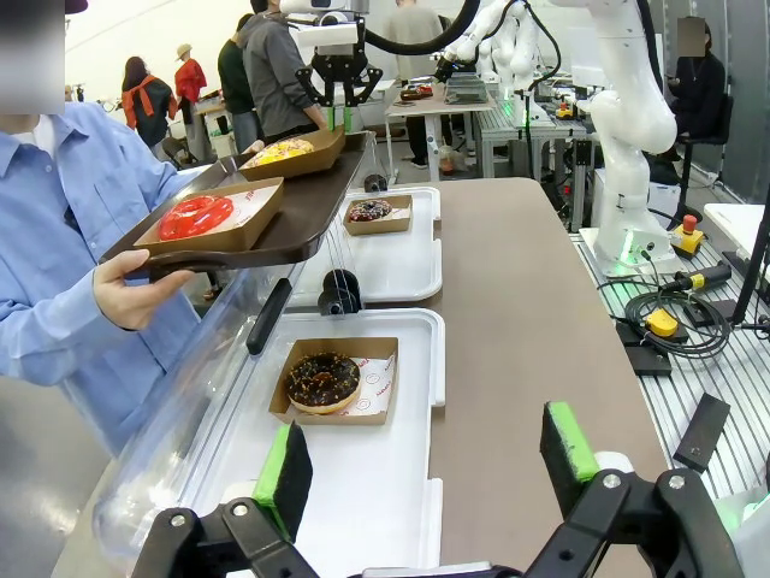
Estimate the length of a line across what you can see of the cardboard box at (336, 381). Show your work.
Actual size ~ 14.7 cm
Edge pixels: (278, 381), (396, 381)
Size in pixels = 396 - 278 = 118 px
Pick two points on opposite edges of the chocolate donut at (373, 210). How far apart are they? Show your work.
Actual size ~ 8.4 cm
Edge pixels: (351, 210), (391, 210)
Size in pixels = 391 - 351 = 40 px
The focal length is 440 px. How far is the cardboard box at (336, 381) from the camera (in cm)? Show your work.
Distance = focal length * actual size / size in pixels = 440 * 14.7 / 118 = 54.8 cm
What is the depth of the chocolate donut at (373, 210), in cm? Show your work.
Distance = focal length * actual size / size in pixels = 440 * 8.4 / 40 = 92.4 cm
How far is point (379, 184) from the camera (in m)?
1.012
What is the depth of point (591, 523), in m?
0.076
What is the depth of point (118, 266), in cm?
38.1
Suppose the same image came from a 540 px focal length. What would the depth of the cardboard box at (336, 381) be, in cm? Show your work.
Distance = focal length * actual size / size in pixels = 540 * 14.7 / 118 = 67.3 cm
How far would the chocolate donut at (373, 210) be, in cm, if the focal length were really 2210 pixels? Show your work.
Distance = focal length * actual size / size in pixels = 2210 * 8.4 / 40 = 464.1 cm
